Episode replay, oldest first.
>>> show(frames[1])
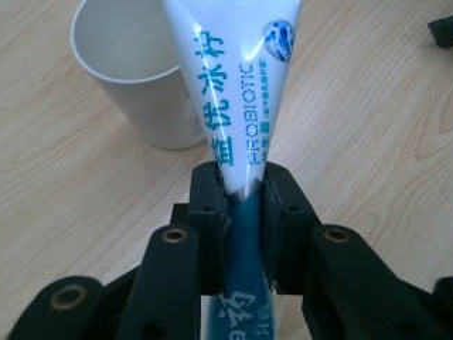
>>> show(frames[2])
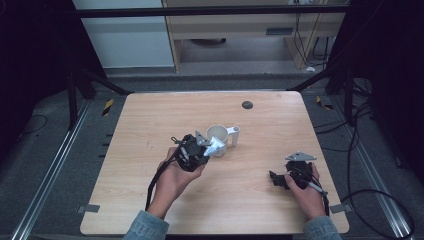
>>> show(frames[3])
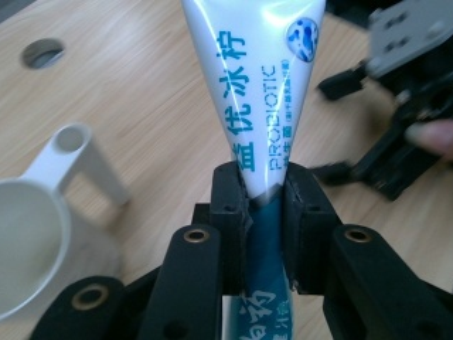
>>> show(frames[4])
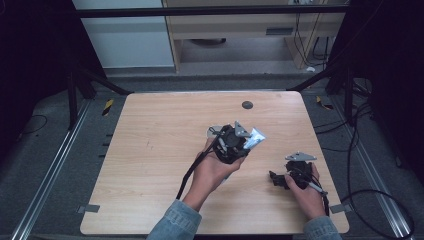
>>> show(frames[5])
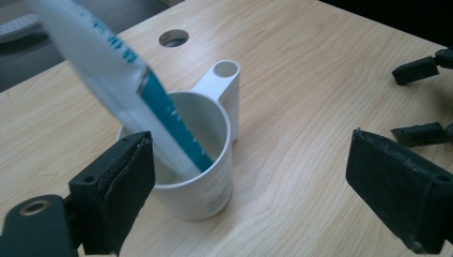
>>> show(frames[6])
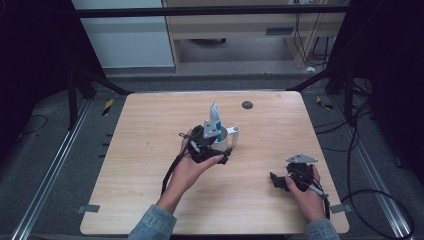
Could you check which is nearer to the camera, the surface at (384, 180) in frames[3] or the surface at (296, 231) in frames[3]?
The surface at (296, 231) in frames[3]
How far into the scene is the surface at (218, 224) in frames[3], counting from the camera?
77 millimetres
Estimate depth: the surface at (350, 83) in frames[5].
301 millimetres
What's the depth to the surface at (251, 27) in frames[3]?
87 millimetres
